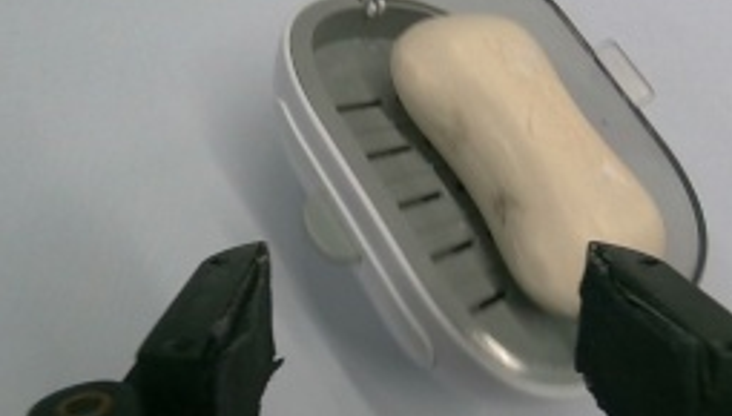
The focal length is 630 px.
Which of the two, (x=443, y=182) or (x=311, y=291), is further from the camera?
(x=311, y=291)

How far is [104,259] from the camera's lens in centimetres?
19.9

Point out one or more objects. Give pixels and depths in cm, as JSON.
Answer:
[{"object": "soap", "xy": [521, 156], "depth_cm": 16.6}, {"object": "dish", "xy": [299, 127], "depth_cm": 16.5}]

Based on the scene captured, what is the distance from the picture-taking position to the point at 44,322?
190 mm

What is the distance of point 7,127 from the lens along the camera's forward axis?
0.21 m

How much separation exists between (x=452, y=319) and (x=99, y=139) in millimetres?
140

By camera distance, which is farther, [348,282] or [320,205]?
[348,282]

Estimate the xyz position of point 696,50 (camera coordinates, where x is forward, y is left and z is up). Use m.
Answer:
(0.247, -0.130, 0.062)

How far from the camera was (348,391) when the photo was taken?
18.9 cm

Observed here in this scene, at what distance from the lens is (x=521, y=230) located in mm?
162

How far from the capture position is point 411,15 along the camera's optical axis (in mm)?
193

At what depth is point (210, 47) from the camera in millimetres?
230

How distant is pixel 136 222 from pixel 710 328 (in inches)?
6.92

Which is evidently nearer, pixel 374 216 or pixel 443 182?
pixel 374 216

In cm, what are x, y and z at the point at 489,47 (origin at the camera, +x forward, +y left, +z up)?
(17.9, -3.5, 4.5)

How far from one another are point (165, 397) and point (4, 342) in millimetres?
148

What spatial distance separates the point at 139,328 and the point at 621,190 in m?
0.15

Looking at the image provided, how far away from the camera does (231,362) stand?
74 millimetres
